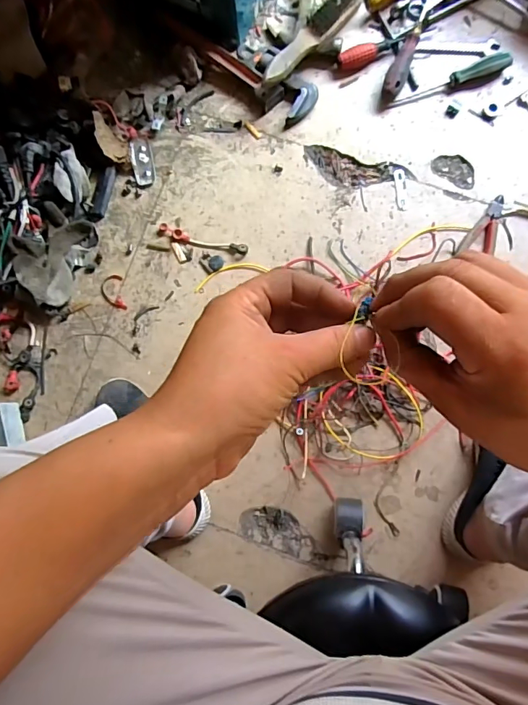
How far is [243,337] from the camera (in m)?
0.22

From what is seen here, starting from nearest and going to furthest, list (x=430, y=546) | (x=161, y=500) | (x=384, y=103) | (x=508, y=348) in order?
(x=508, y=348) → (x=161, y=500) → (x=430, y=546) → (x=384, y=103)

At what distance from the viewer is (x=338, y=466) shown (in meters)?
0.66

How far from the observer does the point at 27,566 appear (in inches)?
7.26

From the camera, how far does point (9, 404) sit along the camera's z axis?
2.199ft

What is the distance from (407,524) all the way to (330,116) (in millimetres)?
639

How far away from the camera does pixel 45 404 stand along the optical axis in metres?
0.69

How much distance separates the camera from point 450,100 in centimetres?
71.6

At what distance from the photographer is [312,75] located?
733 mm

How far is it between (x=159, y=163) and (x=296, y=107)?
0.23 metres

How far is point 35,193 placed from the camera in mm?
679

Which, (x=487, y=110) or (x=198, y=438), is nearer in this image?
(x=198, y=438)

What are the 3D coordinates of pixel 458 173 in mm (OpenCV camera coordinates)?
(303, -278, 704)

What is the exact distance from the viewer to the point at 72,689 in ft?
0.84

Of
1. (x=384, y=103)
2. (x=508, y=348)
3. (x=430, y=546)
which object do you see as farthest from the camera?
(x=384, y=103)

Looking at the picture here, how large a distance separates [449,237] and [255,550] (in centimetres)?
54.9

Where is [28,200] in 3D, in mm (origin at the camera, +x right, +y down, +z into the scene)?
(-350, -227, 674)

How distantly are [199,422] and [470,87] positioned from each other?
768mm

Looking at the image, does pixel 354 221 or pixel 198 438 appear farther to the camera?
pixel 354 221

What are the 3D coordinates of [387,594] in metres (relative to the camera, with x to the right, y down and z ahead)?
(0.127, 0.249, 0.466)

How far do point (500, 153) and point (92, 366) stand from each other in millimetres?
715

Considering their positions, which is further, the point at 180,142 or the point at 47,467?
the point at 180,142

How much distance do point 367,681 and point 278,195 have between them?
623mm
